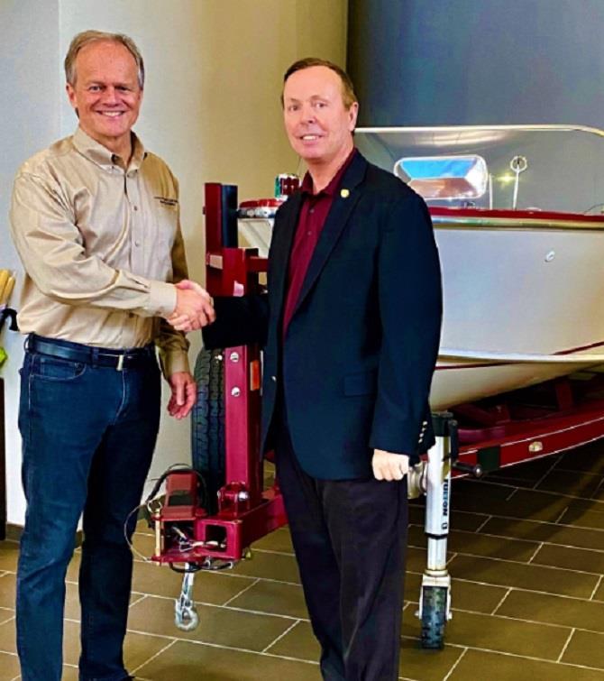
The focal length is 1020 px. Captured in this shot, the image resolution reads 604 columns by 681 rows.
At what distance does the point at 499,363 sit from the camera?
4.07 meters

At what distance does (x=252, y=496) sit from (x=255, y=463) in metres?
0.10

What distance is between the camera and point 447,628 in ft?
10.6

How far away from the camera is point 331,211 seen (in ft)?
7.16

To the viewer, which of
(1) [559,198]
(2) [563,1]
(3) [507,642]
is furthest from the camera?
(2) [563,1]

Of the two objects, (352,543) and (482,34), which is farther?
(482,34)

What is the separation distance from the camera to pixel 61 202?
228 centimetres

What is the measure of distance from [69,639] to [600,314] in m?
2.57

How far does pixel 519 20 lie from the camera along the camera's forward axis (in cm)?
591

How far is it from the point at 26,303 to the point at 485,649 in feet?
5.62

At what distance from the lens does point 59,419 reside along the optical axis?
7.73ft

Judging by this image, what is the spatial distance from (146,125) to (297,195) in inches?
76.9

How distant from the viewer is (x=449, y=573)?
3.75m

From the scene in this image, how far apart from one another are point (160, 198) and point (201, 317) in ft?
1.12

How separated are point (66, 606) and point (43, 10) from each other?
204 cm

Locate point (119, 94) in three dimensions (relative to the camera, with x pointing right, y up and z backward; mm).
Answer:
(-413, 557, -2309)

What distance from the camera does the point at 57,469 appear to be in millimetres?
2373

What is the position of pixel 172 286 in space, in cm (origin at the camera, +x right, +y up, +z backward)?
(-30, 13, -237)

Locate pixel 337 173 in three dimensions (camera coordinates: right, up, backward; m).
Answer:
(0.08, 0.36, -2.21)

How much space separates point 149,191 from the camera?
2469mm

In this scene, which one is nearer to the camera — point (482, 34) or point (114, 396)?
point (114, 396)

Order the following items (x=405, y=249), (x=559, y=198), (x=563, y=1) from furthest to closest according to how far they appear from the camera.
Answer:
(x=563, y=1) > (x=559, y=198) > (x=405, y=249)

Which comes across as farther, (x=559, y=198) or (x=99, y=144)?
(x=559, y=198)
